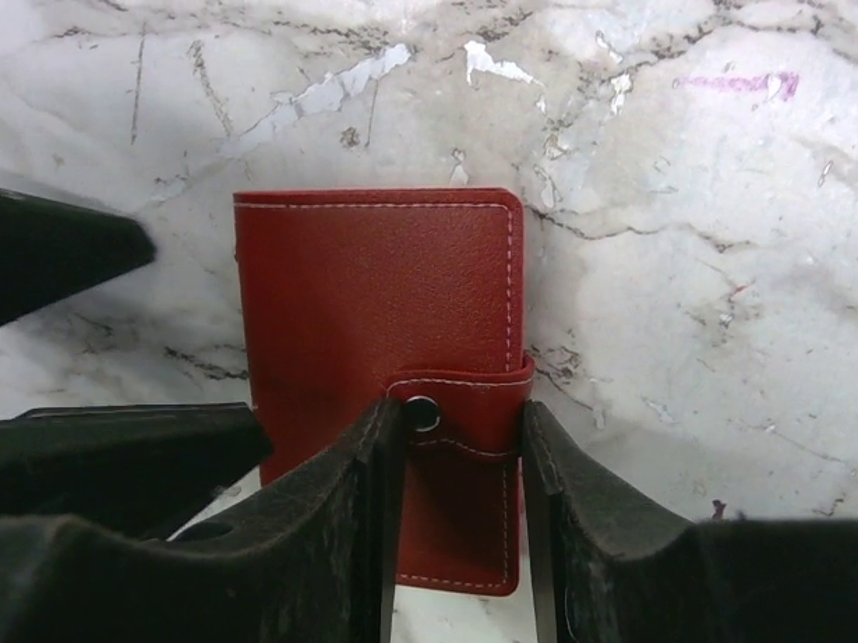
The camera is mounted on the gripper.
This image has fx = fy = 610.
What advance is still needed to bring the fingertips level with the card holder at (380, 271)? 2.3cm
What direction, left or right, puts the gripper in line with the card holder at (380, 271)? left
